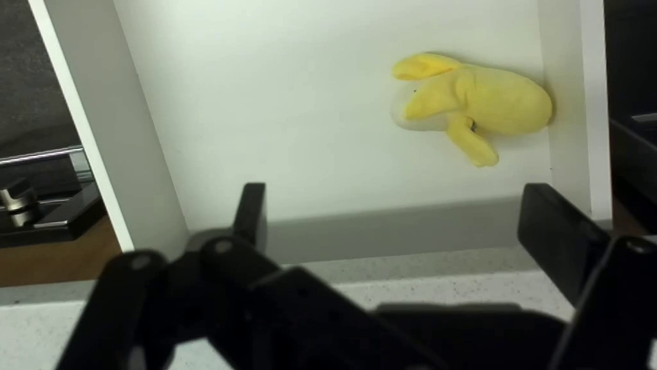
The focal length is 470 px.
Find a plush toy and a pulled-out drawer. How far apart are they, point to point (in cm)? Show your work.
Plush toy: pixel (503, 100), depth ≈ 36.5 cm
Pulled-out drawer: pixel (272, 67), depth ≈ 44.1 cm
Difference in the image plane ≈ 18.6 cm
Depth difference = 44.1 − 36.5 = 7.6 cm
Total distance = √(difference in the image plane² + depth difference²) = √(18.6² + 7.6²) = 20.1 cm
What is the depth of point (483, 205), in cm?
44.1
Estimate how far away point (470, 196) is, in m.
0.441
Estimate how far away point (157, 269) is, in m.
0.106
